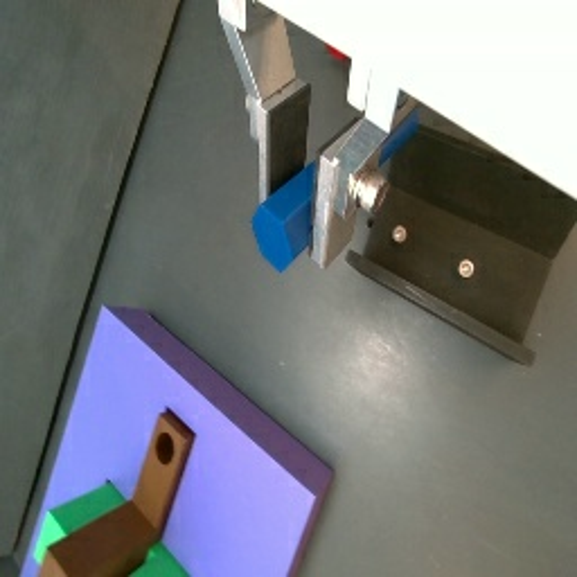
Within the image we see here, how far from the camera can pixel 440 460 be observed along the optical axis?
260 millimetres

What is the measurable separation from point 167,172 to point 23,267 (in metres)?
0.172

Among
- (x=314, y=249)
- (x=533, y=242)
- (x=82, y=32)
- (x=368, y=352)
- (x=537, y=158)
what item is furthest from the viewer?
(x=82, y=32)

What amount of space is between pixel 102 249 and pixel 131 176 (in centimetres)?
7.3

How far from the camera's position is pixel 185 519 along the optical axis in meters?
0.278

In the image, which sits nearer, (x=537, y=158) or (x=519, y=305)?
(x=537, y=158)

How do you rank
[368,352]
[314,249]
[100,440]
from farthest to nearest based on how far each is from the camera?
[100,440] > [368,352] > [314,249]

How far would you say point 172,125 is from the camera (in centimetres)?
38.1

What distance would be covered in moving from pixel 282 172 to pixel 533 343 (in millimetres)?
208

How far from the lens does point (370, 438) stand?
0.918ft

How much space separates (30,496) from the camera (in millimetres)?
429

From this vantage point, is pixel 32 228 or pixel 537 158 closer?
pixel 537 158

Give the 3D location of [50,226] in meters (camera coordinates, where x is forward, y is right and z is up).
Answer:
(0.376, -0.248, 0.052)

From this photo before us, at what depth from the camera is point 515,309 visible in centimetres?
24.2

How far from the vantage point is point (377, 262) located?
280 mm

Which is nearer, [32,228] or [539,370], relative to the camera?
[539,370]

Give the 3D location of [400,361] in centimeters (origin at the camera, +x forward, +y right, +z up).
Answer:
(27.6, 9.3, -4.2)

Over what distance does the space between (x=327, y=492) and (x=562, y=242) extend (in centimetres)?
21.7

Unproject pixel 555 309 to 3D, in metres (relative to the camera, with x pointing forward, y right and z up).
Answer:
(0.239, 0.187, -0.010)

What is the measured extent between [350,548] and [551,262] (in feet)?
0.709

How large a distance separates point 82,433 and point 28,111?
0.245m

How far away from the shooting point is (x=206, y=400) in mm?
278

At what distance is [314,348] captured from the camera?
11.93 inches
